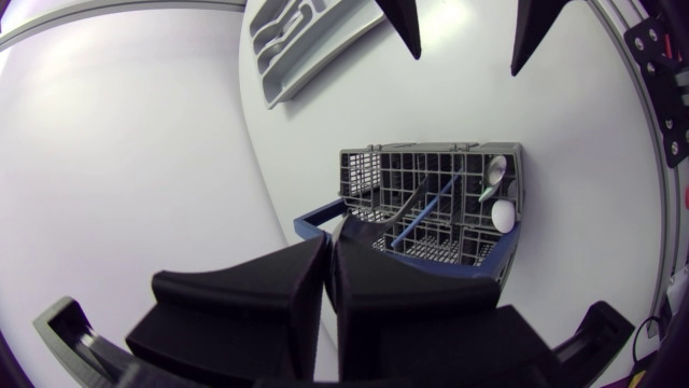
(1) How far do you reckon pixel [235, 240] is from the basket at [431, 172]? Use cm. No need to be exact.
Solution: Approx. 61 centimetres
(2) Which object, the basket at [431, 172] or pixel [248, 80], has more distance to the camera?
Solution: Pixel [248, 80]
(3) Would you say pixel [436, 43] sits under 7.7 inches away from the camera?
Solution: No
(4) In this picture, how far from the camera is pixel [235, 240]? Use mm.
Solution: Approx. 664 millimetres
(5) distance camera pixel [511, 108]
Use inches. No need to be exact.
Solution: Approx. 10 inches
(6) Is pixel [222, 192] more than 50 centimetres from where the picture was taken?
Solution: Yes
